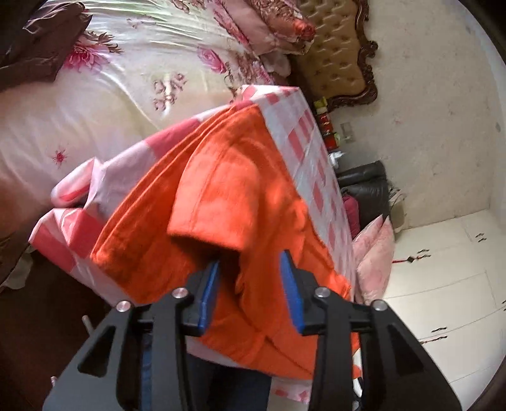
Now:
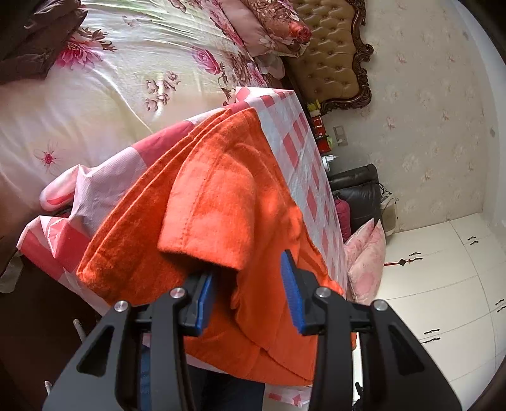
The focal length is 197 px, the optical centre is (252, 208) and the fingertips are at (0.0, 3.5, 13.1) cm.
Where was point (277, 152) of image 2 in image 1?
[282, 147]
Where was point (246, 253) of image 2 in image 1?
[250, 235]
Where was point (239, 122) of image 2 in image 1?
[244, 118]
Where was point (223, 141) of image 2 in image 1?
[229, 136]
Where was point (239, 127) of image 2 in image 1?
[244, 123]
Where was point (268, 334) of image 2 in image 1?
[273, 322]
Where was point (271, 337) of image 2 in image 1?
[276, 326]
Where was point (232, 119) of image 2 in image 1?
[237, 116]
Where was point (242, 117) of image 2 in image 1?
[247, 113]
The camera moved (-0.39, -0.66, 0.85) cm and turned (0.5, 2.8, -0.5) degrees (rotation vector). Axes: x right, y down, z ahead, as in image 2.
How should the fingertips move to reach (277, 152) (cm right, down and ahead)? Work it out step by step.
Match in image 1: (282, 147)
Lens distortion: small
Without the rotation = (282, 147) rotated by (-0.5, -2.8, 0.5) degrees = (273, 149)
Disparity in x = 273 − 277 = -4 px, too small to triangulate
Depth by eye ≈ 26.0 cm
Right of the camera ≈ 3.4 cm
Down from the camera ≈ -7.7 cm
From the fingertips = (right, down, depth) − fingertips = (3.4, -7.7, 26.0) − (0.0, 3.5, 13.1) = (3.4, -11.2, 12.9) cm
Between the fingers? no
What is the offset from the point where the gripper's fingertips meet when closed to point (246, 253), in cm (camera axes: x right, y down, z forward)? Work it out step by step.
Match in image 1: (250, 235)
Lens distortion: too large to triangulate
Depth by eye ≈ 9.6 cm
Right of the camera = (x − centre x) × depth / focal length = (246 − 252) × 9.6 / 197 = -0.3 cm
Down from the camera = (y − centre y) × depth / focal length = (253 − 208) × 9.6 / 197 = 2.2 cm
From the fingertips = (right, down, depth) − fingertips = (-0.3, 2.2, 9.6) − (0.0, 3.5, 13.1) = (-0.3, -1.3, -3.5) cm
Between the fingers? no
